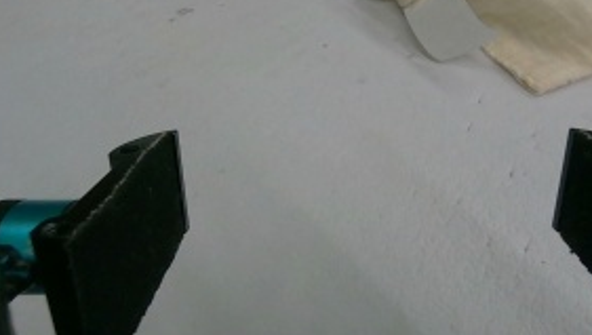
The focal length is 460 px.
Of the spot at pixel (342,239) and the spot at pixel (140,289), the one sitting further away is the spot at pixel (342,239).
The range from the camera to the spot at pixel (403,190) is 0.177 meters.
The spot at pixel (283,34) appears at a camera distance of 0.239 meters.
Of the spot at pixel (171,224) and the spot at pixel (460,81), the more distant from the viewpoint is the spot at pixel (460,81).
